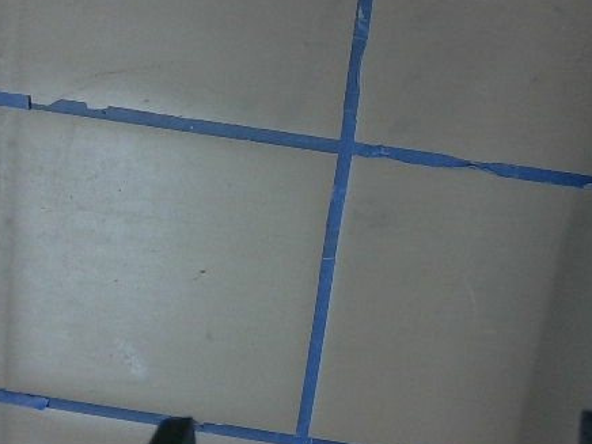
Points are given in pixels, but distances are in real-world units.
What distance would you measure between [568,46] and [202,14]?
254 millimetres

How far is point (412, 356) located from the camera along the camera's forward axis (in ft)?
1.594

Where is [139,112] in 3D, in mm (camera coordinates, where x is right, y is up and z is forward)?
(-113, 80, 464)

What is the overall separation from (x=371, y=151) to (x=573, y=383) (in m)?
0.238

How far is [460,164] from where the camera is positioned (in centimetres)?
44.7

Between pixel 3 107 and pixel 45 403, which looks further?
pixel 45 403

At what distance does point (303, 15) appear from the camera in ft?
1.426

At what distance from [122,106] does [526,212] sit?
303mm

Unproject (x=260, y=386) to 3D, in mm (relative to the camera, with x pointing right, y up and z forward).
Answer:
(-28, -129, 505)

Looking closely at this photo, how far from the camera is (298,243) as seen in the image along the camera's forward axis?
474 mm

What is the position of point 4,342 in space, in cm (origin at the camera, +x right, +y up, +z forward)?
(-23.1, -9.6, 52.0)

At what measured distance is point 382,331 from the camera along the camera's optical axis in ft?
1.587

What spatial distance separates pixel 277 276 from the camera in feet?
1.581

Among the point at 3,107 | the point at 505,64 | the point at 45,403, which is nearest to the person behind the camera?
the point at 505,64

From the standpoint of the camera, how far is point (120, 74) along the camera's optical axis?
1.506ft

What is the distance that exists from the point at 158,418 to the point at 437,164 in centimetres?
30.1

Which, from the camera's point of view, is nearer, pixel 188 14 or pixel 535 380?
pixel 188 14

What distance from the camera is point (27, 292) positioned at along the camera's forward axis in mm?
507

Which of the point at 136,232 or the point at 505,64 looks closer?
the point at 505,64

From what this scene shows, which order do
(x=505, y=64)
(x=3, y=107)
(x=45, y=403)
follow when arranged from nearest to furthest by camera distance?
1. (x=505, y=64)
2. (x=3, y=107)
3. (x=45, y=403)

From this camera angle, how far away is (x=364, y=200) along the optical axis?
46.1 cm

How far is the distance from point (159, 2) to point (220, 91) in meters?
0.074

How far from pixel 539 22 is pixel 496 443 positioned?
0.321 meters
